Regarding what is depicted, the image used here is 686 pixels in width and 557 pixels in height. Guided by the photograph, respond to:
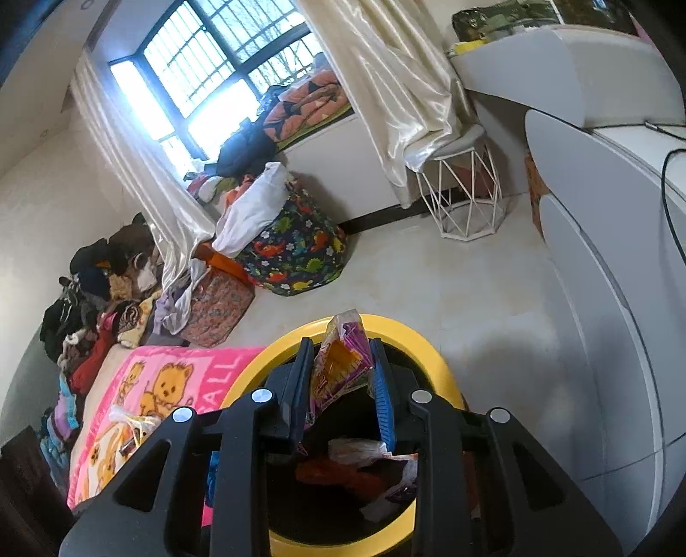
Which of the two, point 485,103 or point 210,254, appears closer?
point 485,103

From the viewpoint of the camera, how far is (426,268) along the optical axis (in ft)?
3.51

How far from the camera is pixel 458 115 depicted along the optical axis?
81.9cm

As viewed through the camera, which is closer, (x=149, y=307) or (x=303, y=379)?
(x=303, y=379)

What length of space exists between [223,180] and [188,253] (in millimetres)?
550

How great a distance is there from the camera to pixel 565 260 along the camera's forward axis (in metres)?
0.40

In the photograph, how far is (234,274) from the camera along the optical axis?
1669 mm

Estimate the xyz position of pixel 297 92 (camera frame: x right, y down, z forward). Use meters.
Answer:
(-0.225, -0.956, 1.075)

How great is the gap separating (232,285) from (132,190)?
3.821 ft

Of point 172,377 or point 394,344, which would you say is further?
point 172,377

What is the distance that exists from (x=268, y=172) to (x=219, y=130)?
1447 mm

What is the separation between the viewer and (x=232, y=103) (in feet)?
5.75

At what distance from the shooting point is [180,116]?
6.143 ft

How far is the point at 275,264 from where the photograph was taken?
1.22 metres

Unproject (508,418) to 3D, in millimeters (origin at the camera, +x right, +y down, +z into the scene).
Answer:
(52, 43, 61)

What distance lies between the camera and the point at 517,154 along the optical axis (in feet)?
3.01

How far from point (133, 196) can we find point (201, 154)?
34.63 inches
